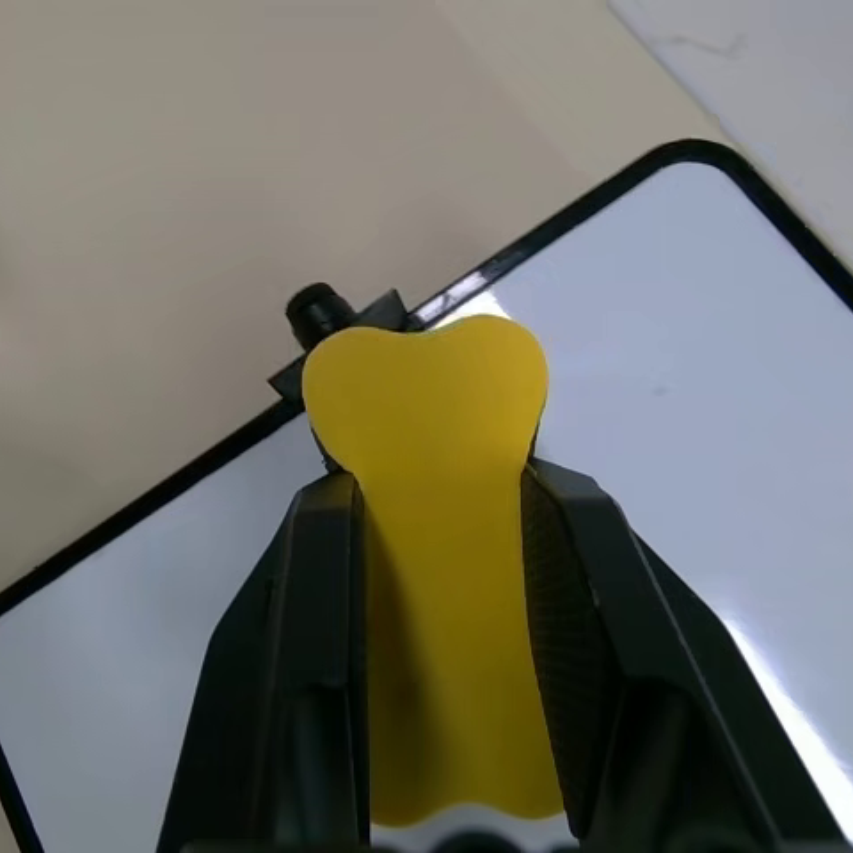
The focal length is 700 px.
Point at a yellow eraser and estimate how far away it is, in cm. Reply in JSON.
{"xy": [432, 532], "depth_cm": 9.5}
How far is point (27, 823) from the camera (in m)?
0.131
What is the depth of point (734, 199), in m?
0.129
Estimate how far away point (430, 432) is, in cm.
9.6
